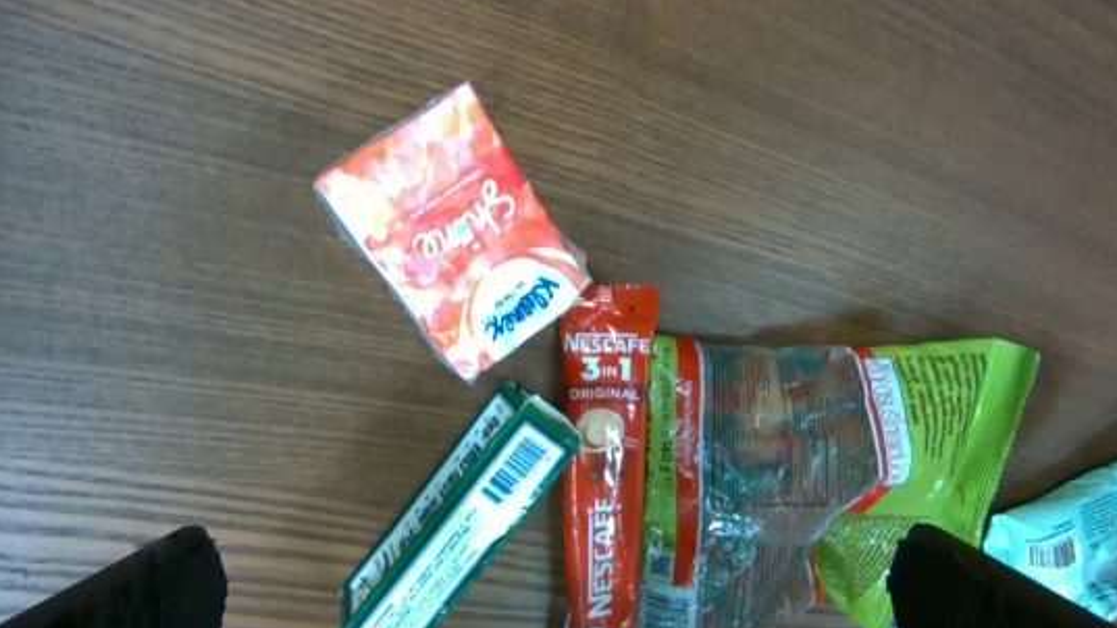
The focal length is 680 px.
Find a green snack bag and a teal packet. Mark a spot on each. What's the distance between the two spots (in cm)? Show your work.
Green snack bag: pixel (949, 387), depth ≈ 25.9 cm
Teal packet: pixel (510, 456), depth ≈ 20.9 cm
Offset in the image plane ≈ 16.6 cm
Depth offset = 25.9 − 20.9 = 5.0 cm
Straight-line distance = √(offset in the image plane² + depth offset²) = √(16.6² + 5.0²) = 17.3 cm
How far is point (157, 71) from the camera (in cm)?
18.7
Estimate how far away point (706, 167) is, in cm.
25.0
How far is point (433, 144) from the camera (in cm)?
18.8
